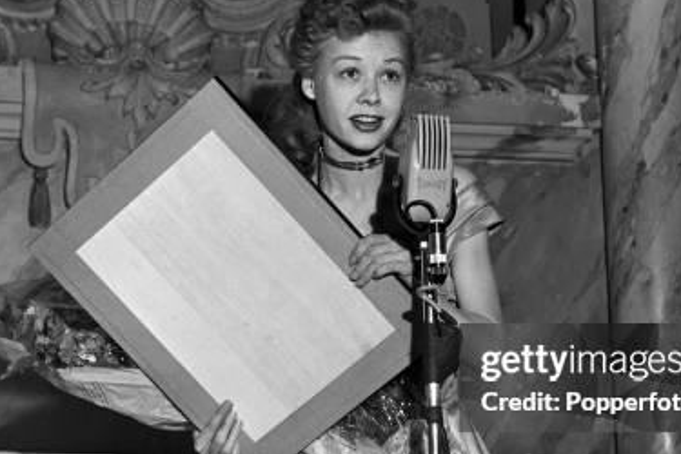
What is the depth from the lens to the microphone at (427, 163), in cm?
262.5
